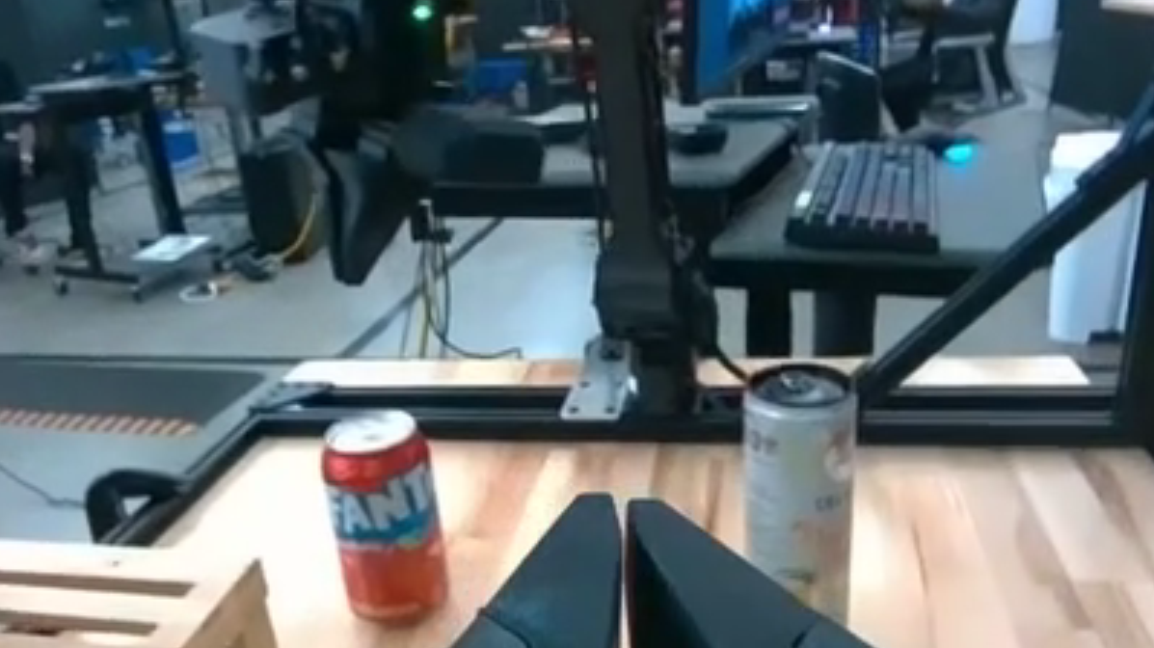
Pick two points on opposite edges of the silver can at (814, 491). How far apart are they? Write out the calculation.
Real span: about 5.3 cm
Edge pixels: (747, 491), (851, 491)
Span in the image = 851 - 747 = 104 px
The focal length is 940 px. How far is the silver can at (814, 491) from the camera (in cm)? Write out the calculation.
Depth = focal length * real span / span in the image = 940 * 5.3 / 104 = 47.9 cm
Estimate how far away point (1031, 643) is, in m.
0.512
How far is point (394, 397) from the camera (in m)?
0.871
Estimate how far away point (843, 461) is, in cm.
47.8
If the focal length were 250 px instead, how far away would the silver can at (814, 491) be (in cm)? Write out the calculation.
Depth = focal length * real span / span in the image = 250 * 5.3 / 104 = 12.7 cm
